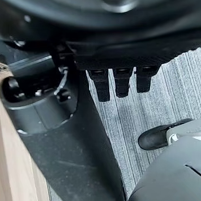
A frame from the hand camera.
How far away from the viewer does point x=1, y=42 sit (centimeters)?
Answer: 6.1
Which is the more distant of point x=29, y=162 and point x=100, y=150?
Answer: point x=29, y=162
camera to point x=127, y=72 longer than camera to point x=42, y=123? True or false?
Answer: true
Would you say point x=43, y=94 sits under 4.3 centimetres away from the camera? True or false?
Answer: false
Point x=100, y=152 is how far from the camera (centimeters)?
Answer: 7.9
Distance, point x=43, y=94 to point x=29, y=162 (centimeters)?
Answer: 62.6
